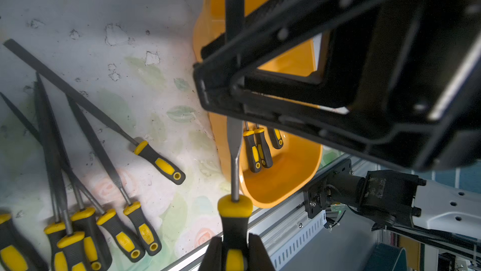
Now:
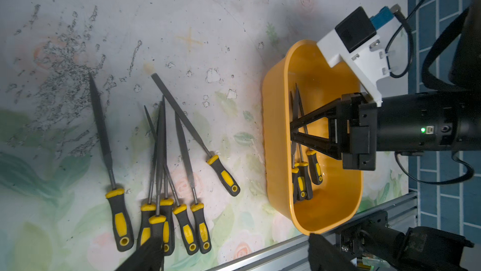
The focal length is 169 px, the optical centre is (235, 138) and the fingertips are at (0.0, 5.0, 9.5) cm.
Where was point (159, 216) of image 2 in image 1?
[73, 235]
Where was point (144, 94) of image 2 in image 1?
[1, 74]
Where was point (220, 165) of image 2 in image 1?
[152, 152]
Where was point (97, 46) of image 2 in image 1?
out of view
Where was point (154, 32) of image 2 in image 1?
out of view
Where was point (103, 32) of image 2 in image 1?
out of view
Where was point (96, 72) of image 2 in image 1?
out of view
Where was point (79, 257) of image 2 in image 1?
out of view
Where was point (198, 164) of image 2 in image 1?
[122, 156]
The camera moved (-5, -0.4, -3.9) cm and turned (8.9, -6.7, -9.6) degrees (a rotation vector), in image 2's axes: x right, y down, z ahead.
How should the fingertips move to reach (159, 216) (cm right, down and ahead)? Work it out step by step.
Same point in image 1: (73, 235)
Lens distortion: small
With the camera's turn undone = (73, 235) rotated by (-8.9, 6.7, 9.6) degrees = (80, 233)
Shift in x = 80 − 159 = -79 px
Pixels from centre = 80 − 235 = -155 px
Depth = (focal length × move right − pixels from centre × move ahead) / shift = (169 × (-5) − (-155) × (-3.9)) / (-79) = (-845 − 604.5) / (-79) = -1449.5 / (-79) = 18.3 cm
Right of the camera ≈ -8.3 cm
Down from the camera ≈ 7.9 cm
Offset = (right, down, depth) − fingertips = (-8.3, 7.9, 18.3) − (0.0, 5.0, 9.5) = (-8.3, 2.9, 8.8) cm
Would closing now pinch that exact spot? no
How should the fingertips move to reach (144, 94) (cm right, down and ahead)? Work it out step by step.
Same point in image 1: (1, 74)
Lens distortion: small
With the camera's turn undone = (1, 74) rotated by (-8.9, 6.7, 9.6) degrees = (70, 79)
Shift in x = 70 − 144 = -74 px
Pixels from centre = 70 − 235 = -165 px
Depth = (focal length × move right − pixels from centre × move ahead) / shift = (169 × (-5) − (-165) × (-3.9)) / (-74) = (-845 − 643.5) / (-74) = -1488.5 / (-74) = 20.1 cm
Right of the camera ≈ -10.8 cm
Down from the camera ≈ -5.0 cm
Offset = (right, down, depth) − fingertips = (-10.8, -5.0, 20.1) − (0.0, 5.0, 9.5) = (-10.8, -10.0, 10.6) cm
Would closing now pinch that exact spot? no
